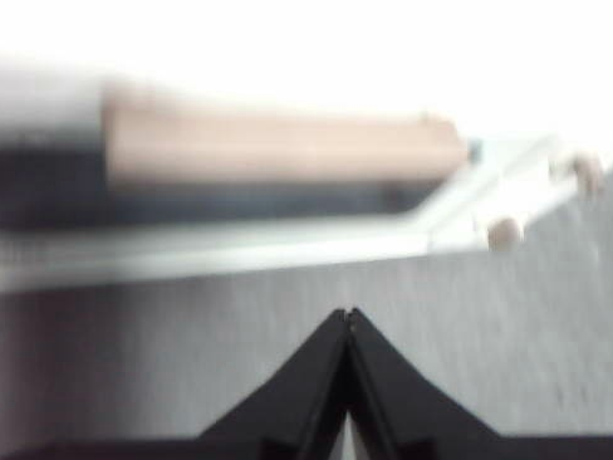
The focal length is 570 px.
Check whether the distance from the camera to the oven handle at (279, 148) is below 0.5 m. Yes.
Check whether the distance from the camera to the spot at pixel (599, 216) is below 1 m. Yes.
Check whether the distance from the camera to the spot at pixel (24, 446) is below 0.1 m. No.
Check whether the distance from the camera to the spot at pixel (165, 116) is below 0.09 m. No.
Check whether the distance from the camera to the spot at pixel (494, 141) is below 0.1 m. No.
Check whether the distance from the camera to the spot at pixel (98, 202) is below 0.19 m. No.
